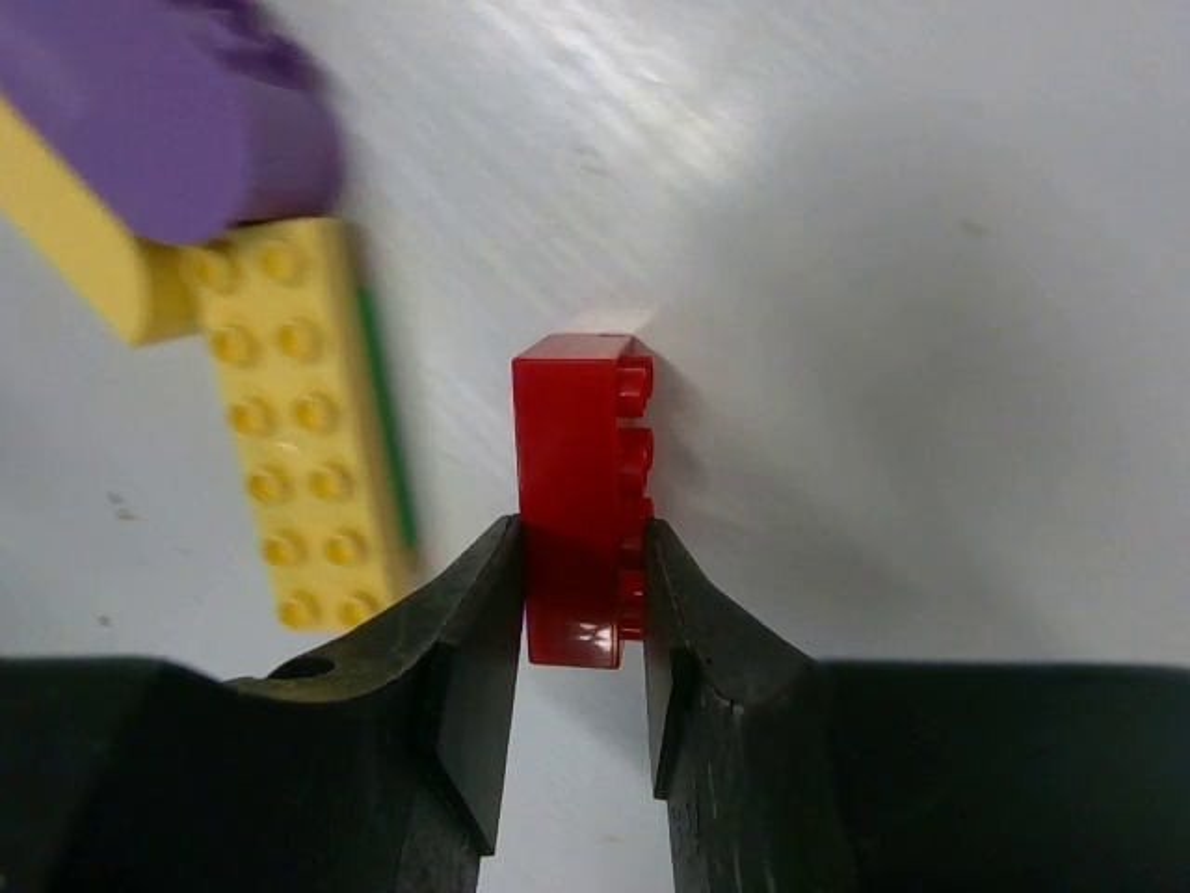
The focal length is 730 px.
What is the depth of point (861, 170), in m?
0.140
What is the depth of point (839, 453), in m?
0.157
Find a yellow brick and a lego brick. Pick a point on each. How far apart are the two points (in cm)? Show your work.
Yellow brick: at (274, 289), depth ≈ 14.8 cm
Lego brick: at (581, 386), depth ≈ 12.7 cm
Offset across the image ≈ 6.7 cm
Depth offset = 14.8 − 12.7 = 2.1 cm
Total distance = √(offset across the image² + depth offset²) = √(6.7² + 2.1²) = 7.0 cm
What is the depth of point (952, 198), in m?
0.139
